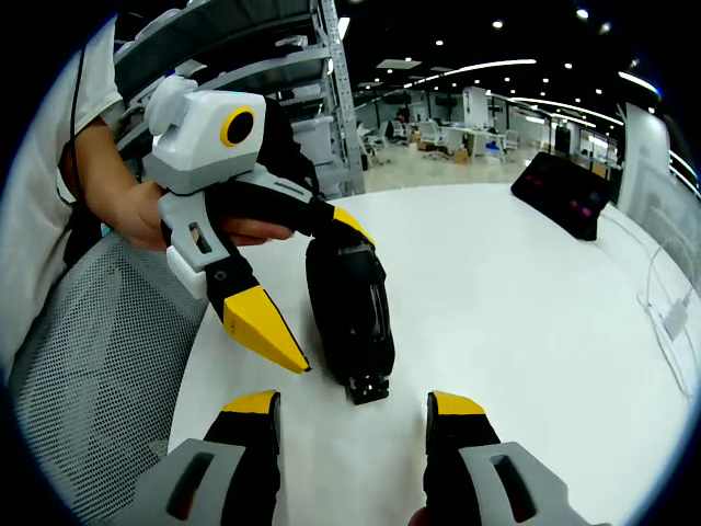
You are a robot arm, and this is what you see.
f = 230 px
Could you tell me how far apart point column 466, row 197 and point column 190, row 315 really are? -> Best guess: 49.5 centimetres.
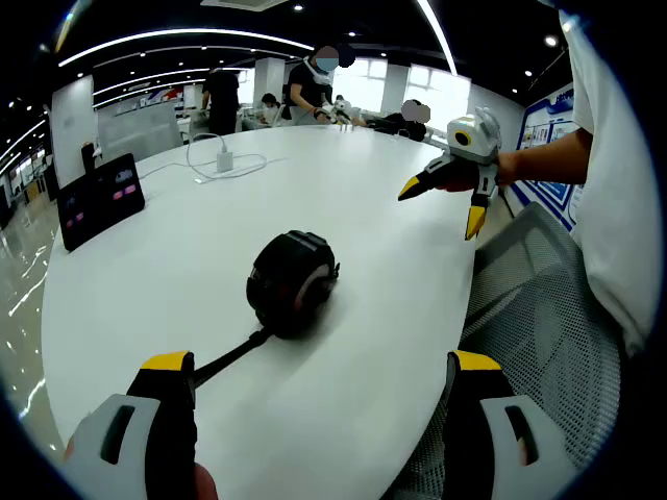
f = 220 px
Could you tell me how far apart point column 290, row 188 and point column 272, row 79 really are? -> Best guess: 641.2 centimetres.
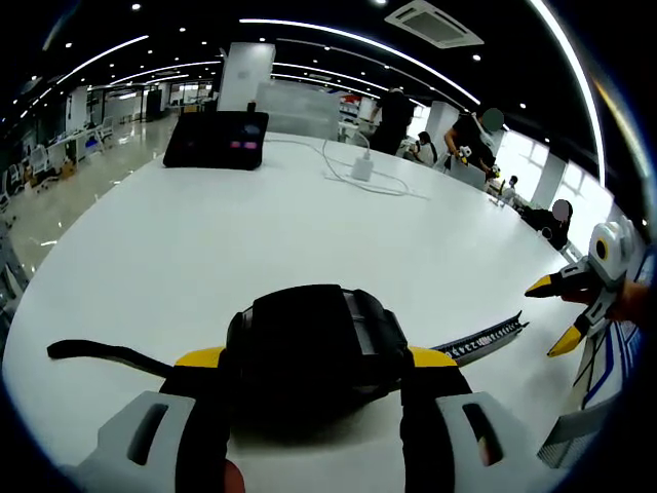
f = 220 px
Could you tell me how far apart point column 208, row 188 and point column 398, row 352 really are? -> Best guess: 36.8 centimetres.
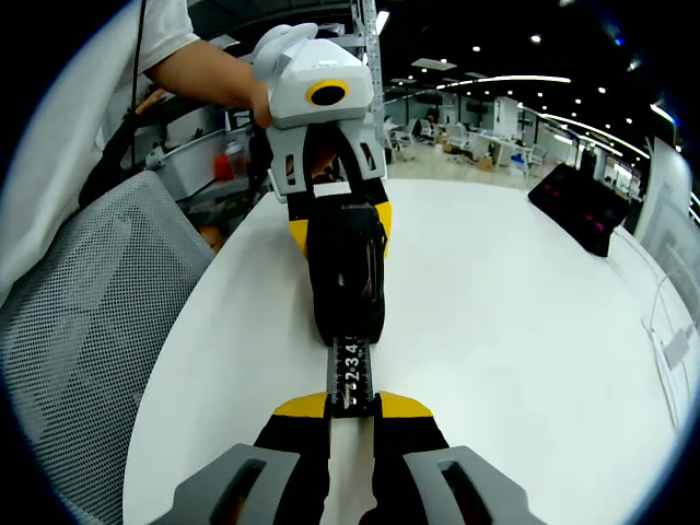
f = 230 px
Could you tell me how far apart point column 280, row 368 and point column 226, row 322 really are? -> Best guess: 7.1 centimetres.
